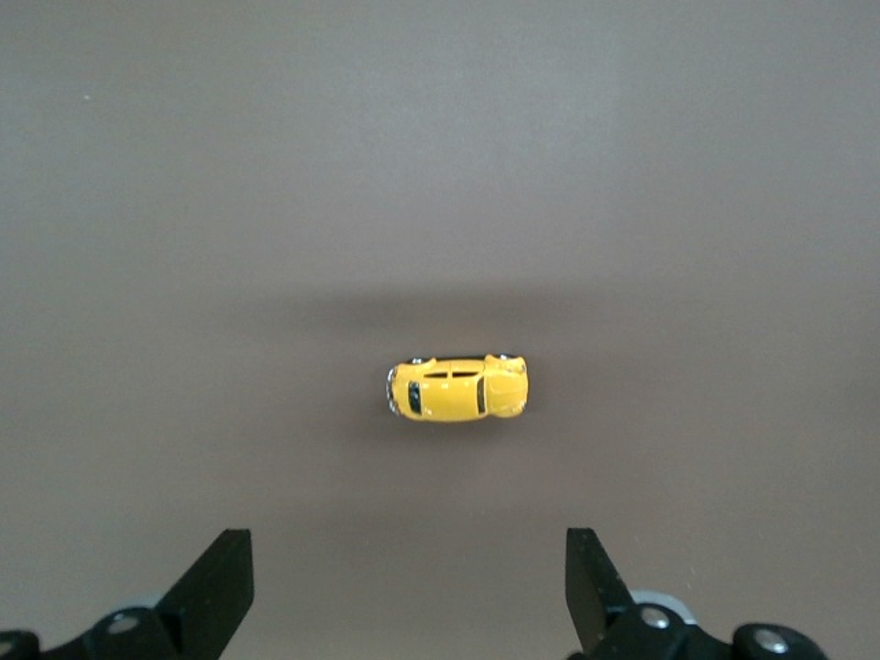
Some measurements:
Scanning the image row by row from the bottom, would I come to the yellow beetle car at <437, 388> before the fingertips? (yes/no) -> No
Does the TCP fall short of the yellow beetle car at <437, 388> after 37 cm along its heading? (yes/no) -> No
